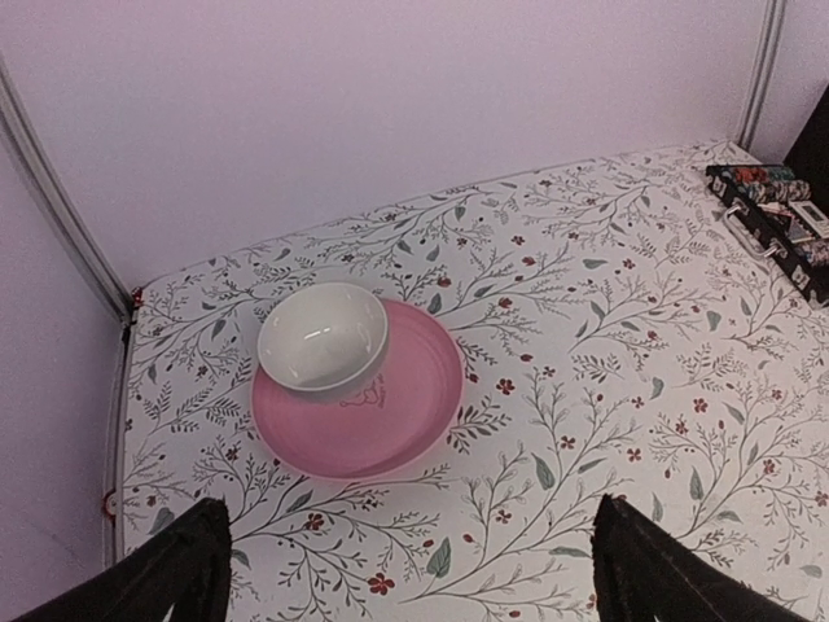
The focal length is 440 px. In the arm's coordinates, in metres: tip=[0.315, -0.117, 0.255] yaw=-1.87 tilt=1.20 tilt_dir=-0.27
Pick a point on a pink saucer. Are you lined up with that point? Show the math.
Pink saucer: at (367, 434)
Spot straight below the gripper: (434, 604)
Error right in the image ≈ -0.056 m
Error up in the image ≈ 0.147 m
Image right, in the arm's axes = (cos(yaw), sin(yaw)) = (cos(-1.87), sin(-1.87)) = (-0.295, -0.956)
Image up, in the arm's axes = (-sin(yaw), cos(yaw)) = (0.956, -0.295)
Move = error right * image right + error up * image up = -0.056 * (-0.295, -0.956) + 0.147 * (0.956, -0.295) = (0.157, 0.010) m
Goal = tip + move = (0.315, -0.117) + (0.157, 0.010) = (0.472, -0.107) m
Length of the move = sqrt(0.157^2 + 0.010^2) = 0.157 m
Lined up (within 0.02 m)? 0.157 >= 0.02, so no
